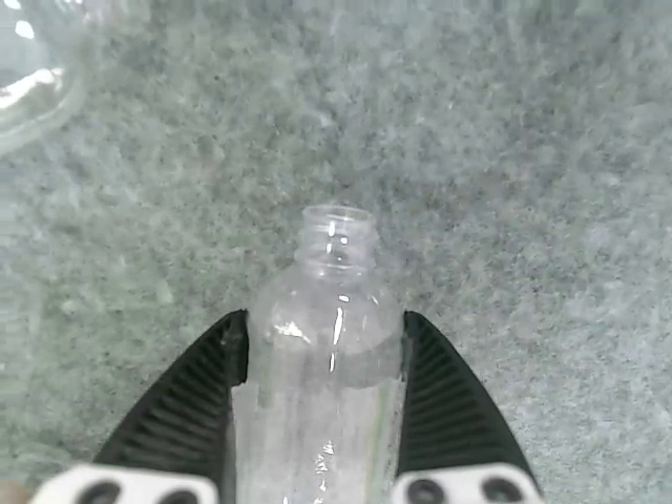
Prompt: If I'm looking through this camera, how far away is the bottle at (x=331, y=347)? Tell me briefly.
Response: The bottle at (x=331, y=347) sits about 5.7 inches away.

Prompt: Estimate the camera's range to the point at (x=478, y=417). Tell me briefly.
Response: It's 3.5 inches away.

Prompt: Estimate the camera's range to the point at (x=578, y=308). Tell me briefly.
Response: 6.2 inches, roughly.

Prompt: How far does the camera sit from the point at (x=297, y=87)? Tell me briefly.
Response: I'd say 5.0 inches.

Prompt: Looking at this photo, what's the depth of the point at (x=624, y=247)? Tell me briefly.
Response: Approximately 6.0 inches.

